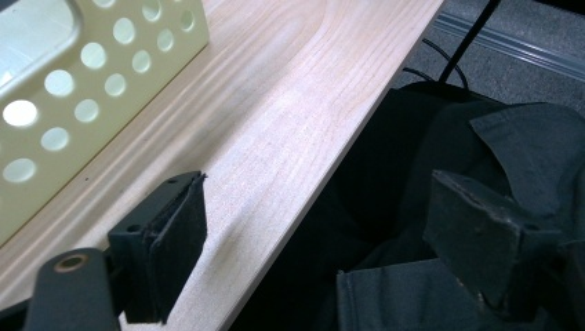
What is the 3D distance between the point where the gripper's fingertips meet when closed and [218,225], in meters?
0.04

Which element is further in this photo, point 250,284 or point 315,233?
point 315,233

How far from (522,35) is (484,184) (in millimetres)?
1525

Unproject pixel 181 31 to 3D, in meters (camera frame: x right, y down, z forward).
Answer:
(-0.052, -0.063, 0.139)

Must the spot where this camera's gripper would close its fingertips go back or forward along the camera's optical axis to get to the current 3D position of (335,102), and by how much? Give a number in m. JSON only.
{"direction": "forward", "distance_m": 0.031}

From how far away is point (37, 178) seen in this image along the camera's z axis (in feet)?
0.37

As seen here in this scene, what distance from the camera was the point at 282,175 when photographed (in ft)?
0.42

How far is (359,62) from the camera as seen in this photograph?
15.6cm

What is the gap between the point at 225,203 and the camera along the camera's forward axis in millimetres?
122

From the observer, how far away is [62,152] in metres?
0.12

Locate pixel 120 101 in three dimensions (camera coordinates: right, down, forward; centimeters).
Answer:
(-7.4, -2.8, 12.8)

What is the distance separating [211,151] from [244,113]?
0.079 feet

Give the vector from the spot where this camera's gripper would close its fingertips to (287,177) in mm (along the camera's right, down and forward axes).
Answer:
(-12, -3, 13)

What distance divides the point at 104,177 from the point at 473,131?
0.27 metres

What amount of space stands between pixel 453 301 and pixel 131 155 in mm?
192

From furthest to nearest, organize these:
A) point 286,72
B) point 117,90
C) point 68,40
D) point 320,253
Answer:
point 320,253 > point 286,72 > point 117,90 > point 68,40

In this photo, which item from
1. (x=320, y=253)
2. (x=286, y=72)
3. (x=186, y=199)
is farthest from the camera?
(x=320, y=253)

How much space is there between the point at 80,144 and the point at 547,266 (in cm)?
15.3

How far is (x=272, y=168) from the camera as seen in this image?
0.13m

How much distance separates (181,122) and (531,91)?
4.827 ft

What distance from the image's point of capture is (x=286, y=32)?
0.548 ft

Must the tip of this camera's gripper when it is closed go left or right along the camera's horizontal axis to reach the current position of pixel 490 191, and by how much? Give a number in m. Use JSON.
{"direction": "right", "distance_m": 0.044}

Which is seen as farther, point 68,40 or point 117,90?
point 117,90

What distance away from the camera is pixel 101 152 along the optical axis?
13.2cm

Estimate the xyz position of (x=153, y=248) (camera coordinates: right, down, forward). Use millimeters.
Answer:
(-29, 17, 62)

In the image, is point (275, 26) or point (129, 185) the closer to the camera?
point (129, 185)

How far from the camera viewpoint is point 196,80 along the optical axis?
0.15 meters
